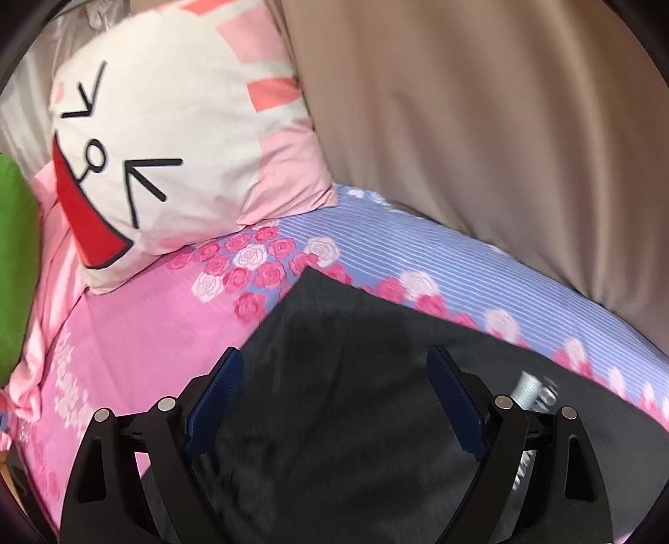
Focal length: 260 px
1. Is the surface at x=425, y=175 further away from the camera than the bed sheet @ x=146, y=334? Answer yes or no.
Yes
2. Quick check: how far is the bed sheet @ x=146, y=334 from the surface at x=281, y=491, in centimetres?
Roughly 19.6 cm
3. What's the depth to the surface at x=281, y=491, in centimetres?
Roughly 12.2 cm
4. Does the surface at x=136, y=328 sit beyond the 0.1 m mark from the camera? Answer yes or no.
Yes
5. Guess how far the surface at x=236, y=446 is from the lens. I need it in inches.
Roughly 5.5 in
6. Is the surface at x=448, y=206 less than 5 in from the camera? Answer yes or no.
No
